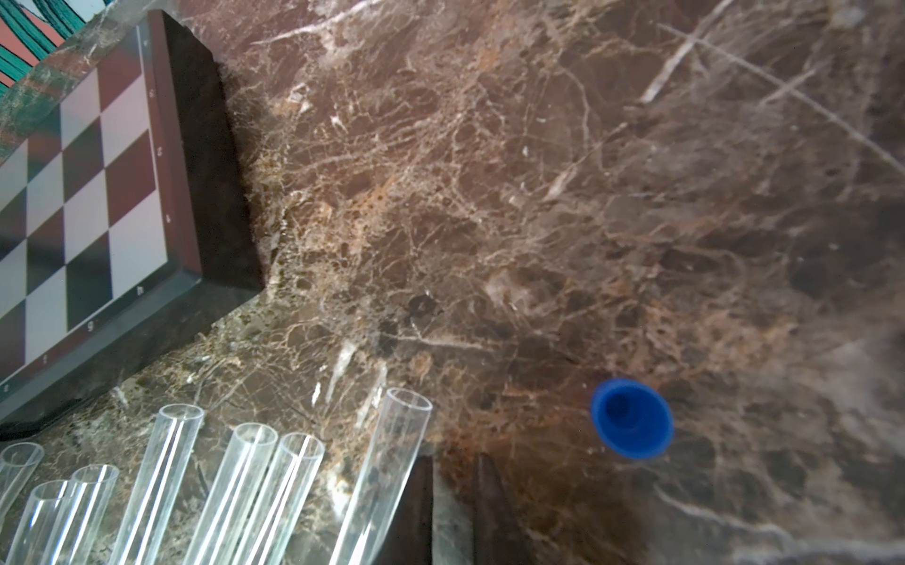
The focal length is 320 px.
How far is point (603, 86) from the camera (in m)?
0.105
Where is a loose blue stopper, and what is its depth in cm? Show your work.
Position in the image: (631, 422)
Endpoints: (619, 454), (643, 384)
Size in the image = sqrt((643 - 619)**2 + (454 - 384)**2) = 74 px
Physical size ~ 1.6 cm
Distance from the camera = focal length * physical size / size in the image = 320 * 1.6 / 74 = 6.9 cm
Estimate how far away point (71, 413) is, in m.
0.171
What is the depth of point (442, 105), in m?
0.125
